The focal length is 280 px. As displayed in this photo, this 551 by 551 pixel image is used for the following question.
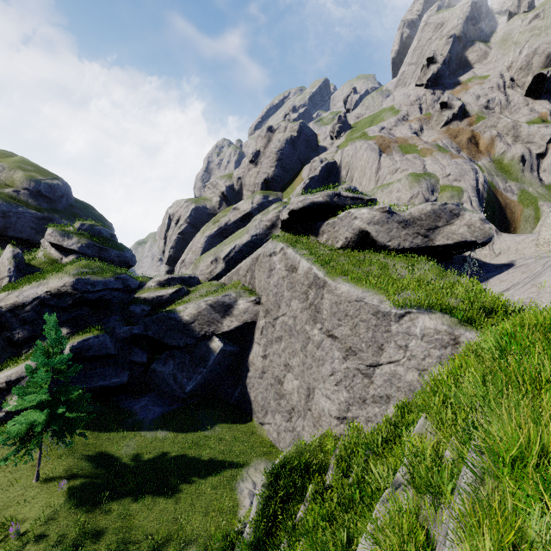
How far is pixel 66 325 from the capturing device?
23.2 meters

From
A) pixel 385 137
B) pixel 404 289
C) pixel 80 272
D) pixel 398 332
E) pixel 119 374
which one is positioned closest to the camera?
pixel 398 332

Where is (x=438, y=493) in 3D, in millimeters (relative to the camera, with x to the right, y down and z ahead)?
(2996, 4007, 5059)

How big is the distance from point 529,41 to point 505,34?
1723 centimetres

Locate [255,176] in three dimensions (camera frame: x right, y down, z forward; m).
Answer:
(-4.94, -24.06, 67.25)

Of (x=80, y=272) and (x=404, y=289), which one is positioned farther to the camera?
(x=80, y=272)

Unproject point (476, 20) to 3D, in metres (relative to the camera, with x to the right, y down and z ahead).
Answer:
(57.33, -72.79, 78.56)

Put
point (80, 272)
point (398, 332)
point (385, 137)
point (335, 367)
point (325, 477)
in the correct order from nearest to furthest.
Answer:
point (325, 477) → point (398, 332) → point (335, 367) → point (80, 272) → point (385, 137)

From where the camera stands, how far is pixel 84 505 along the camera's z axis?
1638 centimetres

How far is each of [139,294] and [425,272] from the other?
2850 cm

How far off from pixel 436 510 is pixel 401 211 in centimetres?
2444

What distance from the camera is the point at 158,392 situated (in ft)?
98.2

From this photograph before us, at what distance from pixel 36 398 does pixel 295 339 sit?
17.0 m

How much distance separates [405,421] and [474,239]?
69.3ft

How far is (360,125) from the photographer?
75.6m

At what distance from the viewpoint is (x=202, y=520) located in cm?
1675

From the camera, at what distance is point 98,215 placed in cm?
6019

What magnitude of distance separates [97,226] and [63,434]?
24.5 meters

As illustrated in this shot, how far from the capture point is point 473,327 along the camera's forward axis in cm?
1312

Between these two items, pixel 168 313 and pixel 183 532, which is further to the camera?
pixel 168 313

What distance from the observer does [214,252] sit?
134 ft

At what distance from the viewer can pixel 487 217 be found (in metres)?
38.3

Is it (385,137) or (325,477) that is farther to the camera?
(385,137)
